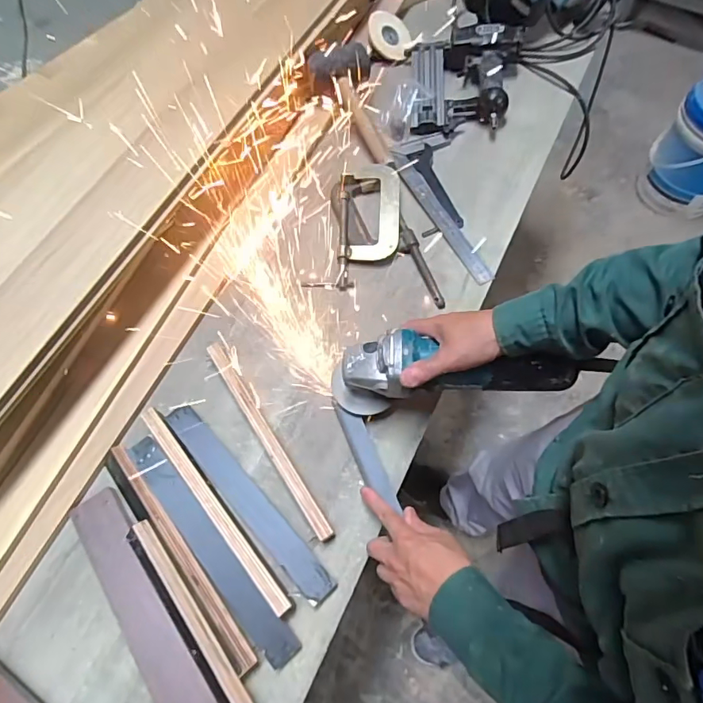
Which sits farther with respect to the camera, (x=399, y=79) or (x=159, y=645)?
(x=399, y=79)

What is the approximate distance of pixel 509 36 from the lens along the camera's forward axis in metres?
0.860

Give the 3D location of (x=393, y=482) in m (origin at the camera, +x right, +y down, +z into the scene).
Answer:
(0.051, 0.160, 0.587)

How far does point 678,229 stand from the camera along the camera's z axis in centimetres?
162.5

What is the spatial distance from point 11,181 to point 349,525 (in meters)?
0.638

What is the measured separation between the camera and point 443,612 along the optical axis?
449 millimetres

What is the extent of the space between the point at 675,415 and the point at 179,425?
520 millimetres

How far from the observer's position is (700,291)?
27.0 cm

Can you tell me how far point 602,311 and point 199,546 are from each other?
0.488m

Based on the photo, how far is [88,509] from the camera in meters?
0.564

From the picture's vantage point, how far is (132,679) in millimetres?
499

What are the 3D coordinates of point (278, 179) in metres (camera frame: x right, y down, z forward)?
(-0.116, -0.274, 0.762)

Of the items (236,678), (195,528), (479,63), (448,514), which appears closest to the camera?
(236,678)

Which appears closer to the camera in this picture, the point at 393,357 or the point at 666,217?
the point at 393,357

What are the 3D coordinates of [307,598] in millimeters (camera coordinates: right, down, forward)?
(-48, 270, 521)

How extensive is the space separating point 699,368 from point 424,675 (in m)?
1.149

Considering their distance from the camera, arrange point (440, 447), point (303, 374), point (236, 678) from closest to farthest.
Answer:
point (236, 678) < point (303, 374) < point (440, 447)

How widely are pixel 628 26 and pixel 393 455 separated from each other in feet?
7.682

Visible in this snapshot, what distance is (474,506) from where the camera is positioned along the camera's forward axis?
1.081m

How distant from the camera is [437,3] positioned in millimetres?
1005

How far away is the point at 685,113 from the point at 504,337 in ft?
4.664

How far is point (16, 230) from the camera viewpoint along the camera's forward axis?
23.82 inches

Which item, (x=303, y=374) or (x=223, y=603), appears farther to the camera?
(x=303, y=374)
